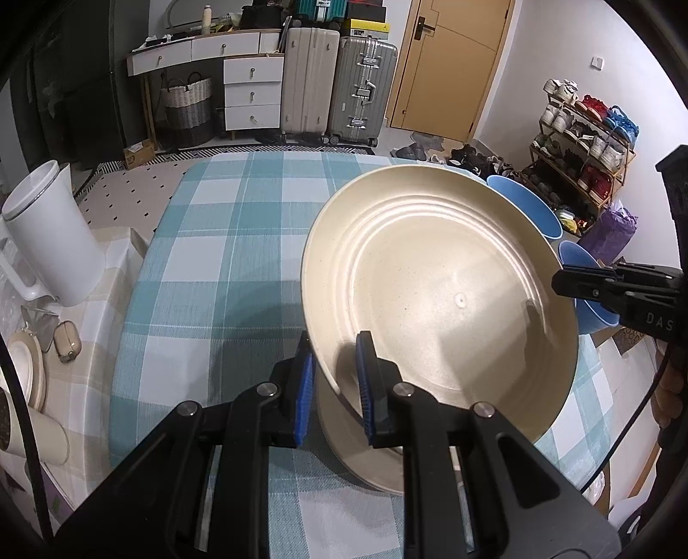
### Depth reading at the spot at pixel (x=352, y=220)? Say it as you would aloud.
seventeen centimetres

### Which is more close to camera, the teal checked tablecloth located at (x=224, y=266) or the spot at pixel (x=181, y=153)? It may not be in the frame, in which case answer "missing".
the teal checked tablecloth located at (x=224, y=266)

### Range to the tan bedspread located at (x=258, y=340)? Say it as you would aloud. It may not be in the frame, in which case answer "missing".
missing

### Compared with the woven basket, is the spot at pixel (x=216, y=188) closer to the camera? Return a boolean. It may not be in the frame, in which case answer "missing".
true

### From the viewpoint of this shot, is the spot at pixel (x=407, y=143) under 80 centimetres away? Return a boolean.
false

